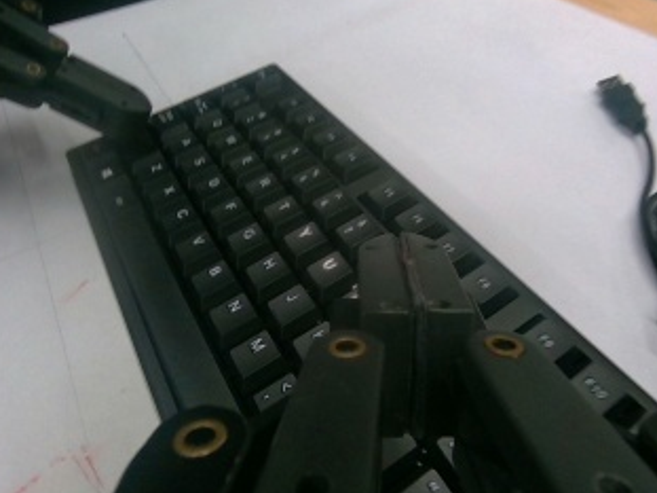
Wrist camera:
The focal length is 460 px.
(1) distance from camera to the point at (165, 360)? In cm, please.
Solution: 16.0 cm
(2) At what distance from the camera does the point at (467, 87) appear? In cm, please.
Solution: 27.4 cm
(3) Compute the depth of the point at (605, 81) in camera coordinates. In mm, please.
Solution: 256 mm
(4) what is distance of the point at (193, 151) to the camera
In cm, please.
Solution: 22.8 cm
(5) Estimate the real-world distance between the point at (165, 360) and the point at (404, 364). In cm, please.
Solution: 10.7 cm
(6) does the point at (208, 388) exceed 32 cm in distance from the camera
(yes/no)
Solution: No
